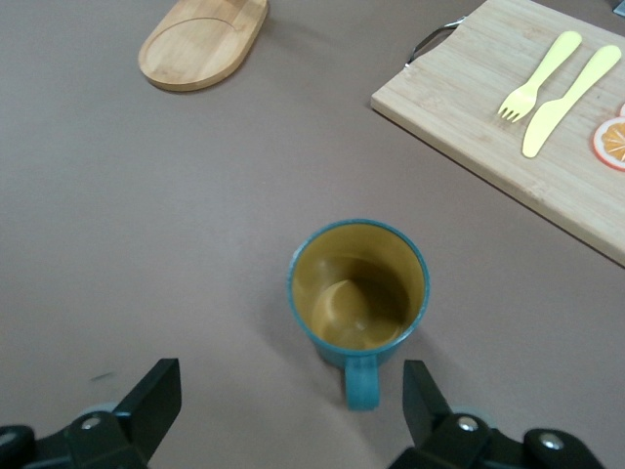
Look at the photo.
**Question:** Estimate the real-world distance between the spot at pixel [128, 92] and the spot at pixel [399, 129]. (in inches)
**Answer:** approximately 13.0 inches

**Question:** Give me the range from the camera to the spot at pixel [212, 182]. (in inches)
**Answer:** approximately 15.1 inches

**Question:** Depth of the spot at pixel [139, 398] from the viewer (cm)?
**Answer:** approximately 11.9 centimetres

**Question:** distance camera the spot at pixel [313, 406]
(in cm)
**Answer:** approximately 27.9 centimetres

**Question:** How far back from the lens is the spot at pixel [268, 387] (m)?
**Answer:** approximately 0.288 metres

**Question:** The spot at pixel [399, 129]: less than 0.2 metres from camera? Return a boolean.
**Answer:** false

